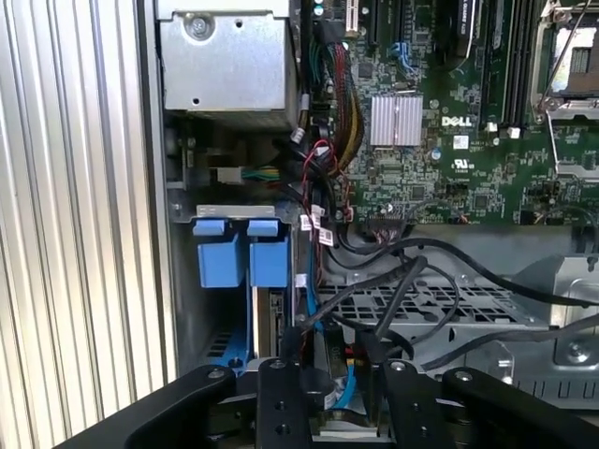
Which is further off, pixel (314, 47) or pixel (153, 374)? pixel (153, 374)
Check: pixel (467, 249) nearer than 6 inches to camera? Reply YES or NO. NO
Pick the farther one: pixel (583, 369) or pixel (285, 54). pixel (583, 369)
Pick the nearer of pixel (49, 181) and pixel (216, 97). pixel (216, 97)
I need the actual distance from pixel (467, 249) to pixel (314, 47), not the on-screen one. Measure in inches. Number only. 9.1
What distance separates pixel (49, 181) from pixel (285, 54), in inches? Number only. 11.6
